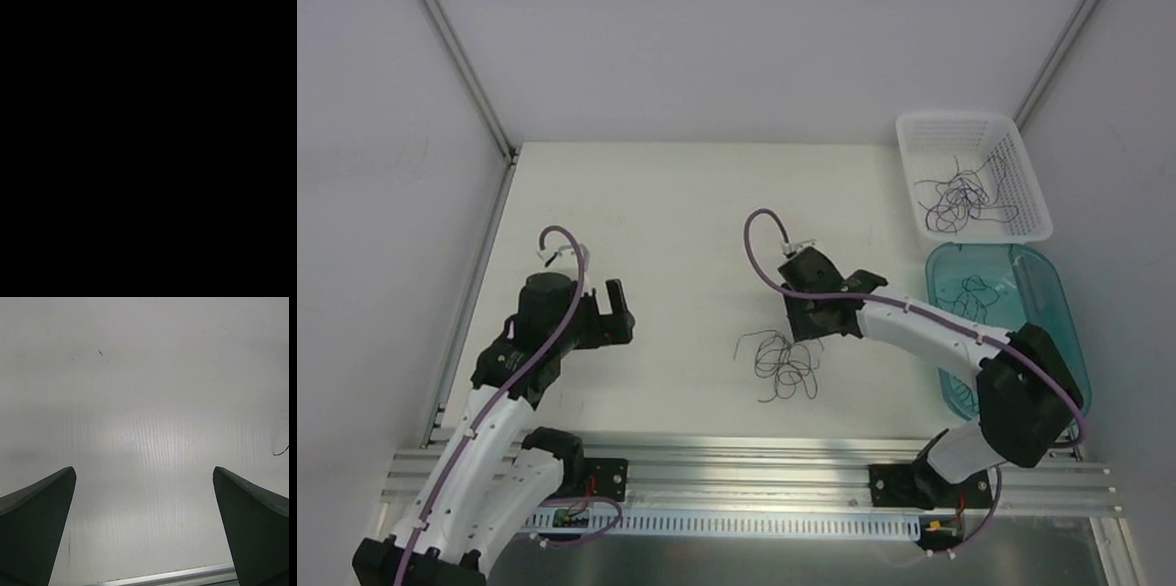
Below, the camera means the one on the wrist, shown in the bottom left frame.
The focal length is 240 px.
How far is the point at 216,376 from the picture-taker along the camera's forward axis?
30.3 centimetres

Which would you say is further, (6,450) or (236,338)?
(236,338)

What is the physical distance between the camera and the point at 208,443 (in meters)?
0.301

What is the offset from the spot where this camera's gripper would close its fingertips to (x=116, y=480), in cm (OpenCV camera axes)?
(-2.9, 2.6, 12.8)

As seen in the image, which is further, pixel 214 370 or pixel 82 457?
pixel 214 370

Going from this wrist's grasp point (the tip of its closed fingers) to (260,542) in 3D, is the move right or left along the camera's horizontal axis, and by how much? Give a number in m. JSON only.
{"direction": "right", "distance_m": 0.049}

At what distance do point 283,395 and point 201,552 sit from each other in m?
0.242

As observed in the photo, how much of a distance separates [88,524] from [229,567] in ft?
0.654

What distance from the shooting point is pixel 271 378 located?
321 mm

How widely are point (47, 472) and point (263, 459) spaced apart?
0.279 metres

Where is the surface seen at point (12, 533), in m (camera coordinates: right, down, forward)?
(-0.046, 0.032, 0.079)

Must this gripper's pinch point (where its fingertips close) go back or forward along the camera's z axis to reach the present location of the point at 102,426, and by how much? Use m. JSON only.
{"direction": "forward", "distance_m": 0.125}

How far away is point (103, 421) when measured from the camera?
274 mm

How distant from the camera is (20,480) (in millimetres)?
255

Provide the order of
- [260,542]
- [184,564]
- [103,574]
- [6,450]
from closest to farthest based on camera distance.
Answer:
1. [260,542]
2. [6,450]
3. [103,574]
4. [184,564]

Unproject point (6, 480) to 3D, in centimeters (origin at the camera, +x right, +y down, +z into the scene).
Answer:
(-15.3, 4.3, 25.2)

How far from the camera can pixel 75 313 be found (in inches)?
10.56

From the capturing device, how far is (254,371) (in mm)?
315

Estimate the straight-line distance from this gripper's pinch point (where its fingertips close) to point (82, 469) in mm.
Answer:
138

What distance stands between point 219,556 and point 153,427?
194 millimetres

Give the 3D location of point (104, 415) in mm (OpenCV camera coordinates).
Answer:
(-49, -30, 274)

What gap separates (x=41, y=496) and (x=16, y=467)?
181mm

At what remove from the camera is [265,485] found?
320mm

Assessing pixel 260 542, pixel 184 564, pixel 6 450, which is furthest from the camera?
pixel 184 564

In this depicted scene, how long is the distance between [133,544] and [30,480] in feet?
0.467

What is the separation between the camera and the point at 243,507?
3.98 inches

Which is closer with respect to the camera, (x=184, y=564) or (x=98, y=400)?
(x=98, y=400)
